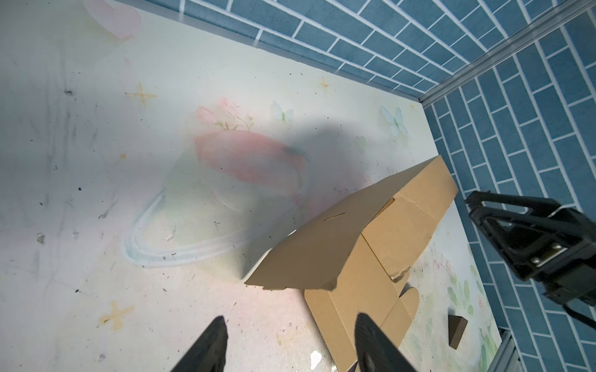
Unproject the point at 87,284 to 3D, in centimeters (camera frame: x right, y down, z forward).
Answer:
(-17.5, 6.8, 17.9)

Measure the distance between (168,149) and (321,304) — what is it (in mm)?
251

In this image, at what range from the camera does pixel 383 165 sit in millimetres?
472

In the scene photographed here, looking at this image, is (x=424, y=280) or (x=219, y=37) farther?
(x=424, y=280)

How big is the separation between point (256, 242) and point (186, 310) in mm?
98

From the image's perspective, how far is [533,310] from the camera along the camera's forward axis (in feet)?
1.894

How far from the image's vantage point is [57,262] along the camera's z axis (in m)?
0.173

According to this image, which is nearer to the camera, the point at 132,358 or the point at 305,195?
the point at 132,358

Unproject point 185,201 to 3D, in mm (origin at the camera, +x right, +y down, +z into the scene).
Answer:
(-119, 3, 236)

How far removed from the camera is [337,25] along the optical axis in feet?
1.271

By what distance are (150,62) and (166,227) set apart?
0.190 m

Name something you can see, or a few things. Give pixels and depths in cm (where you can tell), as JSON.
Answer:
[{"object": "small dark brown chip", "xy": [456, 328], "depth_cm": 44.7}, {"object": "raised wall", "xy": [326, 254]}]

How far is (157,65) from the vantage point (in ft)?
0.841

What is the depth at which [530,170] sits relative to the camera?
21.80 inches

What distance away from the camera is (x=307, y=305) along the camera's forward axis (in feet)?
0.934

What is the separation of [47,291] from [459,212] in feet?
2.977

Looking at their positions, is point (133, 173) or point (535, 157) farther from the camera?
point (535, 157)

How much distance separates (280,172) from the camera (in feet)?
1.032
